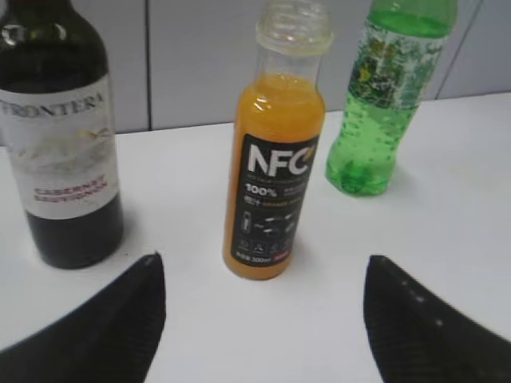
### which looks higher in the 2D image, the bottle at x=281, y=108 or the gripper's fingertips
The bottle at x=281, y=108.

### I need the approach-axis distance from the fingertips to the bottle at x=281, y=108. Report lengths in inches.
4.3 in.

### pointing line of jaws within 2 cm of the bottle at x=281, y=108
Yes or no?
No.

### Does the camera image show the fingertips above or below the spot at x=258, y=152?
Below.

